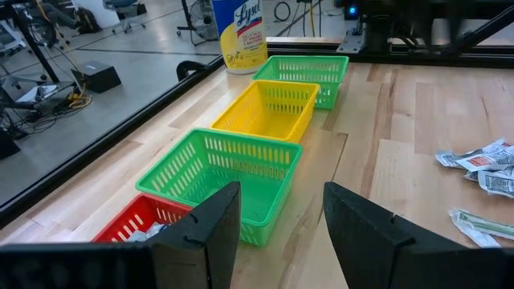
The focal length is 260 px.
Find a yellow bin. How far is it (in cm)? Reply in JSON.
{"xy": [268, 113], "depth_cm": 45.0}
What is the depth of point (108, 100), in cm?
266.4
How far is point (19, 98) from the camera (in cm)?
268.7
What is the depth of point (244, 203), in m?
0.305
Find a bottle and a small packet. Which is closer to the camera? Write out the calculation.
Bottle: at (238, 13), depth ≈ 52.9 cm
Small packet: at (446, 156), depth ≈ 31.7 cm
Comparison: 31.7 < 52.9
Answer: small packet
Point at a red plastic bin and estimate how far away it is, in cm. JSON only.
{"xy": [150, 209], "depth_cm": 26.1}
